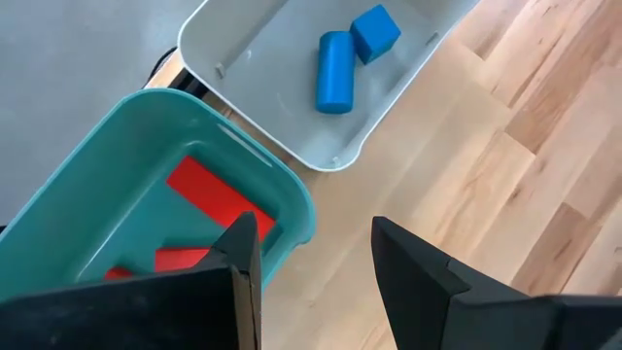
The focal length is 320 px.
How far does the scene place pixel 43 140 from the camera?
1.065 meters

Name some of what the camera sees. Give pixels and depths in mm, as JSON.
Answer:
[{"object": "teal bin", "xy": [118, 185], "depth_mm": 243}]

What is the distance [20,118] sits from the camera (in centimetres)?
106.5

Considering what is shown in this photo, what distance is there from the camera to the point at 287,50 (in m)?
0.277

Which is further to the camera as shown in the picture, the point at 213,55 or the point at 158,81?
the point at 158,81

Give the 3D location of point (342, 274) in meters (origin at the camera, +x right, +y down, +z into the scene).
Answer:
(0.025, 0.083, 0.269)

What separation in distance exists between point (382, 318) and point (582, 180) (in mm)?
226

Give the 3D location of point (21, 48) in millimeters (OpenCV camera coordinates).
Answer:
(-1005, -448, 1076)

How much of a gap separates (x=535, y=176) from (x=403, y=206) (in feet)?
0.421

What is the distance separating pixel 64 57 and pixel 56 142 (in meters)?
0.296

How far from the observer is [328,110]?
0.879 feet

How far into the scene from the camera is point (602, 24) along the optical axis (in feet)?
0.992

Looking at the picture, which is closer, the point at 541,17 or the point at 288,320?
the point at 288,320

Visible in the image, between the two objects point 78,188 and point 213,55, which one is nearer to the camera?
point 78,188

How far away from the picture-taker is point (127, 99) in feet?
0.631

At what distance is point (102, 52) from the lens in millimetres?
1090

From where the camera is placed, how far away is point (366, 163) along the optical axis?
278 millimetres

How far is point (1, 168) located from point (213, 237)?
125.9cm
